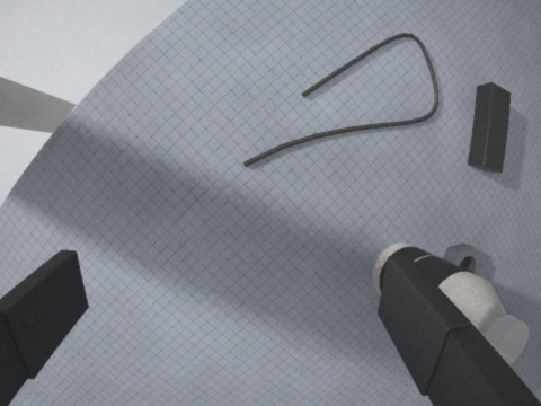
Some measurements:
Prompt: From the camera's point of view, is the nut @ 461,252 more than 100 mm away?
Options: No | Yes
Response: Yes

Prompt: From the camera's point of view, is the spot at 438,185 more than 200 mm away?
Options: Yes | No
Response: Yes

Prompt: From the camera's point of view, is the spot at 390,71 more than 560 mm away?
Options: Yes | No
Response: No

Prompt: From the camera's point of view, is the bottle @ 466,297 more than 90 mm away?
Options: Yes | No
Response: Yes

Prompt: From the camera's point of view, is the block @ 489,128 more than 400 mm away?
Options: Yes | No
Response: No

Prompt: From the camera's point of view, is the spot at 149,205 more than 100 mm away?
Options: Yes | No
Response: Yes

